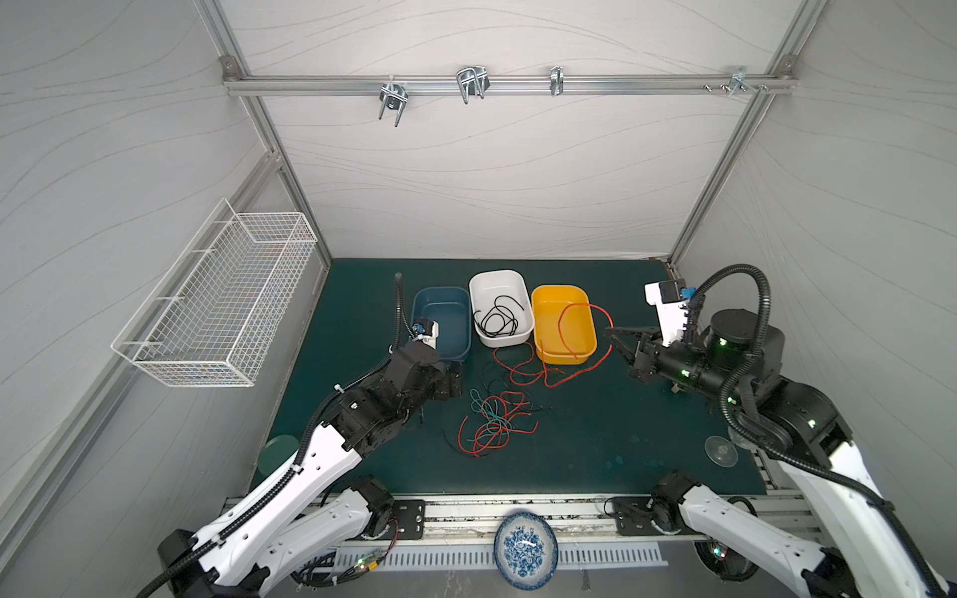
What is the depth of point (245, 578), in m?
0.41
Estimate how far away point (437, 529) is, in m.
0.74
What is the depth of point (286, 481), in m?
0.44
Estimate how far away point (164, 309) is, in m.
0.60
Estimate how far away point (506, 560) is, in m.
0.69
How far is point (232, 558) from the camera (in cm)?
39.2
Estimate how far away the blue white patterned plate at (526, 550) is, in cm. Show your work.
True span ~ 12.4 cm
Opposite edges: (494, 550), (559, 550)
Apparent span = 559 - 494 = 65 px
Focal length ~ 360 px
Distance from the camera = focal length * true span / apparent span = 360 * 12.4 / 65 = 68.7 cm
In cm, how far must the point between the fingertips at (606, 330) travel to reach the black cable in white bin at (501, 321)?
48.8
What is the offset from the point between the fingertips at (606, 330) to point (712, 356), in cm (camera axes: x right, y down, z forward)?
7.5, 1.4, -16.4
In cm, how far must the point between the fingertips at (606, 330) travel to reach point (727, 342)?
20.4
